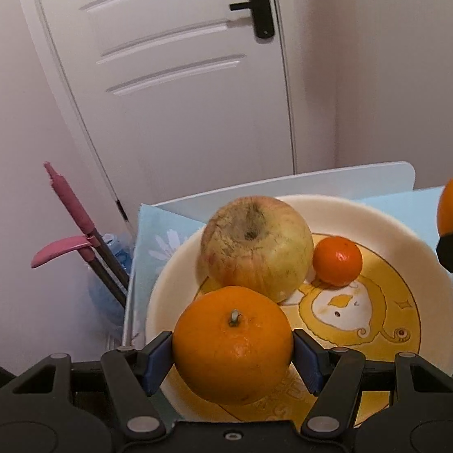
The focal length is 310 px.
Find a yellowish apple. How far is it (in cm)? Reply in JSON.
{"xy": [256, 243], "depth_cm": 17.4}
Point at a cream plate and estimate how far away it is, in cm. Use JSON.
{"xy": [400, 306], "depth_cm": 19.0}
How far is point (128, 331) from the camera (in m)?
0.174
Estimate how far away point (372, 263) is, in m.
0.219
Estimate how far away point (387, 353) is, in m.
0.171
